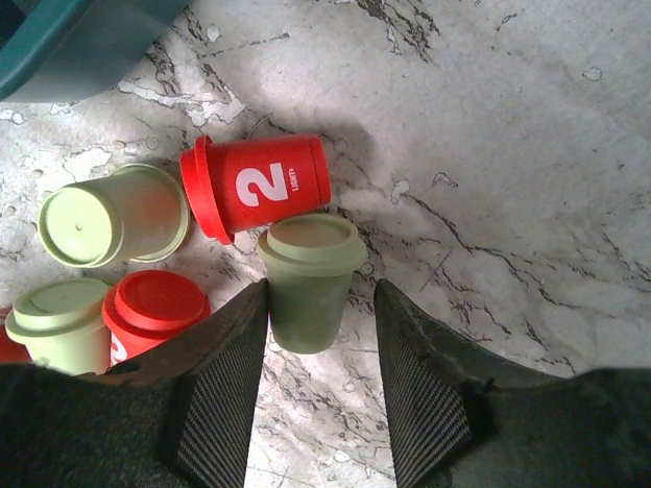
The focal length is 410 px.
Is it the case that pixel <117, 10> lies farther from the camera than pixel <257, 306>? Nope
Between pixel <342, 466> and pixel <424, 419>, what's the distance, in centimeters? 12 cm
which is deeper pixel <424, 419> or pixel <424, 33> Pixel <424, 33>
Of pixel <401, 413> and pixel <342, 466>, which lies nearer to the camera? Pixel <401, 413>
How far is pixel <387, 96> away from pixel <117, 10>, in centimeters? 9 cm
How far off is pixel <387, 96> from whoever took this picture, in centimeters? 14 cm
